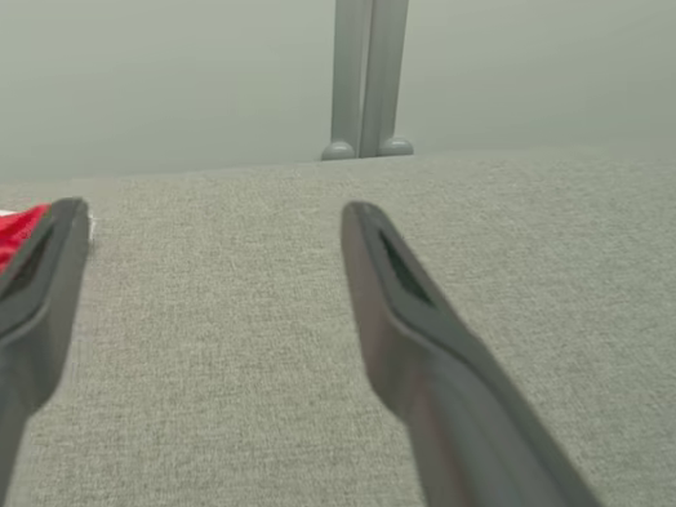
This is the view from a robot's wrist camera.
Operator: Estimate depth: the spot at pixel (x=52, y=127). Reply in plain English.
Robot: I'd estimate 65.8 centimetres.
Operator: how far the spot at pixel (x=334, y=36) from the spot at pixel (x=52, y=127)
Reply in plain English.
Robot: Estimated: 33.3 centimetres.
Operator: Compare the spot at pixel (x=506, y=329) with the spot at pixel (x=645, y=27): which one is closer to the camera? Reply in plain English.
Robot: The spot at pixel (x=506, y=329) is in front.
Operator: between the spot at pixel (x=334, y=36) and the spot at pixel (x=368, y=285) which is further from camera
Reply in plain English.
Robot: The spot at pixel (x=334, y=36) is the farther one.
Operator: how far away is the spot at pixel (x=391, y=278) from the camera in this shot
Reply in plain English.
Robot: 9.2 centimetres or so.
Operator: Distance from the spot at pixel (x=645, y=27) to the spot at pixel (x=391, y=278)? Reply in plain English.
Robot: Somewhere around 78.7 centimetres.
Operator: How far into the scene is the spot at pixel (x=370, y=505), counting from the camera? Reply in plain English.
Robot: It's about 22.3 centimetres away.
Operator: distance from the spot at pixel (x=370, y=505) to the spot at pixel (x=368, y=285)? Reply in plain English.
Robot: Straight line: 15.0 centimetres.
